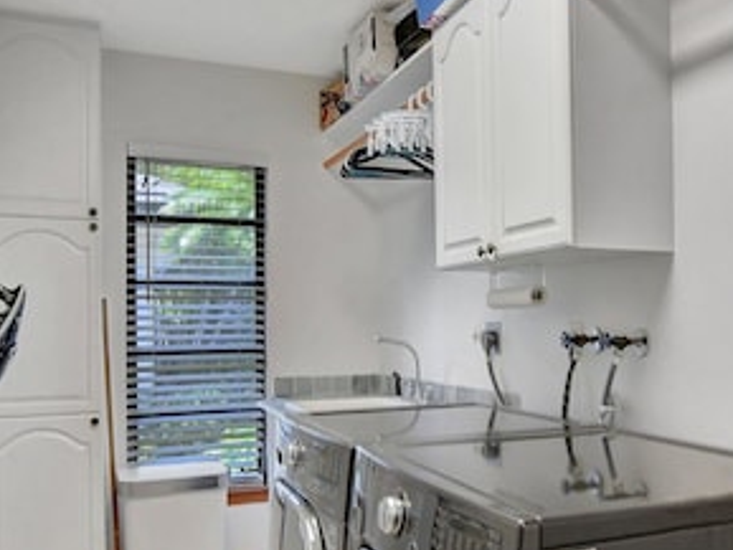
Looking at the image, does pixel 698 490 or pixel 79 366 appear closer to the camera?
pixel 698 490

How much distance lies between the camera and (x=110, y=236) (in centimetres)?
385

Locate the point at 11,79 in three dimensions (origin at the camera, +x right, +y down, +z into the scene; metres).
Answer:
(-1.48, -0.81, 3.46)

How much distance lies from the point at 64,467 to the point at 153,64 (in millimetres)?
1954

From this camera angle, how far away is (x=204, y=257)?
4002mm

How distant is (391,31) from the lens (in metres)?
3.17

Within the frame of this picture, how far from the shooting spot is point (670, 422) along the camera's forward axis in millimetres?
1828

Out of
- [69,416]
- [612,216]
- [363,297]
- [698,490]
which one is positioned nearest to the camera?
[698,490]

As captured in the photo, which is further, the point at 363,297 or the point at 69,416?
the point at 363,297

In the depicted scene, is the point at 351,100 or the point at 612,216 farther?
the point at 351,100

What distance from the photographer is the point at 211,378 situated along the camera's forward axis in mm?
3978

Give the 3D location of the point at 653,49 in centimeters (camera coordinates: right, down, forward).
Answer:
(72, -56, 188)

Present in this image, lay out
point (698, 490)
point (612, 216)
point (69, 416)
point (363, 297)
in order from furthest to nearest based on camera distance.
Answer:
point (363, 297) → point (69, 416) → point (612, 216) → point (698, 490)

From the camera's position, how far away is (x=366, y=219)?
419 centimetres

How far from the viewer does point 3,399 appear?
11.0 feet

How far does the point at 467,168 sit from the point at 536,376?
0.75m

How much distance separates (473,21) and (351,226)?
80.1 inches

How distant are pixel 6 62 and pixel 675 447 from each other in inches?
123

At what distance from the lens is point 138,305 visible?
3893 millimetres

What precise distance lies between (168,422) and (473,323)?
176cm

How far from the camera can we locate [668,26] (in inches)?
74.9

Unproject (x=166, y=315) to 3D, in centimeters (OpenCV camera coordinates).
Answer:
(-98, 21, 394)

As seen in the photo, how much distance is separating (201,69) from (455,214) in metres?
2.16
